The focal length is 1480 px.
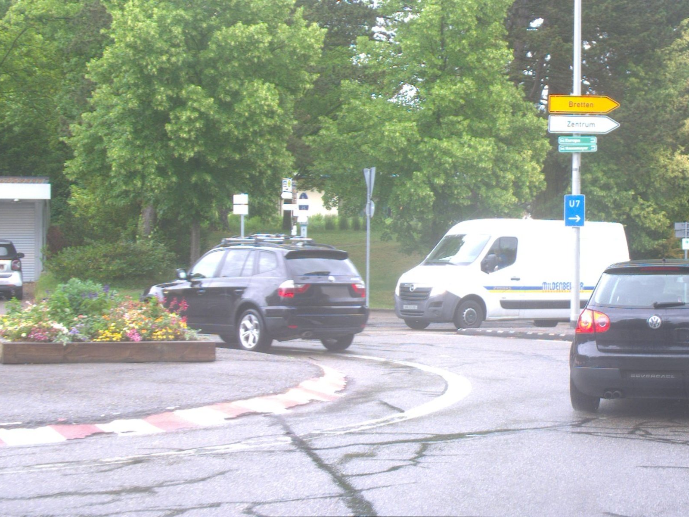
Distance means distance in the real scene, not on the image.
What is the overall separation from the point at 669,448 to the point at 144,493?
4.56 meters

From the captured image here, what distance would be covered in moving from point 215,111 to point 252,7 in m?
3.60

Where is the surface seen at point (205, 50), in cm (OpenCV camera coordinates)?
(-366, -544, 3892)

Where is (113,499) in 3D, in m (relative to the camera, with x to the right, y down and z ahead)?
(-1.41, 1.46, 9.03)

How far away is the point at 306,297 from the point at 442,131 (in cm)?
2137

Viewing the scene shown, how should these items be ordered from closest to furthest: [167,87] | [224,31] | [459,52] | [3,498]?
[3,498], [167,87], [224,31], [459,52]

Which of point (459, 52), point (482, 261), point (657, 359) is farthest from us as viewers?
point (459, 52)

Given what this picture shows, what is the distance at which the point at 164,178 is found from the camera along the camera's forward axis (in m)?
36.0

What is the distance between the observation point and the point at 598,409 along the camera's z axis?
44.2ft

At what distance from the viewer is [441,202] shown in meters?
39.1

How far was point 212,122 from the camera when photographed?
35.5 metres

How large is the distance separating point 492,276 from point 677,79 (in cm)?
1815

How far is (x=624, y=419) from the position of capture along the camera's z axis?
44.5 feet

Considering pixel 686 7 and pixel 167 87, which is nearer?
pixel 167 87

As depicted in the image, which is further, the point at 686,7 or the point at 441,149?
the point at 686,7

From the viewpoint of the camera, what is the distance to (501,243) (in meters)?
30.9

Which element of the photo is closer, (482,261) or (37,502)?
(37,502)

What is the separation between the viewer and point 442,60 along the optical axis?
40886 mm

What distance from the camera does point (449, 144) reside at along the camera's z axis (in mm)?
39686

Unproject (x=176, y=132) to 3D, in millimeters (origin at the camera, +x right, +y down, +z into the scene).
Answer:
(-4252, -3187, 37464)

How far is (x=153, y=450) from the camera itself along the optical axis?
11.4 metres

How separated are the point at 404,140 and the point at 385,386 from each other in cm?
2301

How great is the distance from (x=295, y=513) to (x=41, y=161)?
2120 inches
